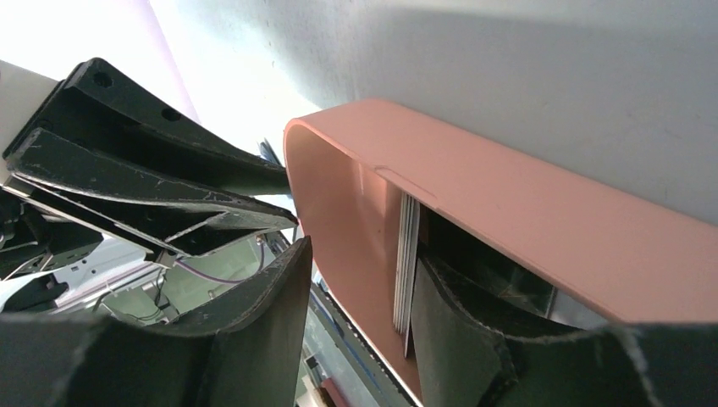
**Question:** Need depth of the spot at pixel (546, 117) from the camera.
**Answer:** 10.0 centimetres

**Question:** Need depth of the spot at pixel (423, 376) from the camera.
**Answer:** 11.1 centimetres

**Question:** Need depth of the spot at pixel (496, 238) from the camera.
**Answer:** 7.9 centimetres

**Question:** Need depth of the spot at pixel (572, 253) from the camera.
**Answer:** 7.4 centimetres

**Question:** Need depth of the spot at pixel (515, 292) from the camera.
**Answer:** 13.4 centimetres

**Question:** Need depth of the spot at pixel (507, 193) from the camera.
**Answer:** 9.3 centimetres

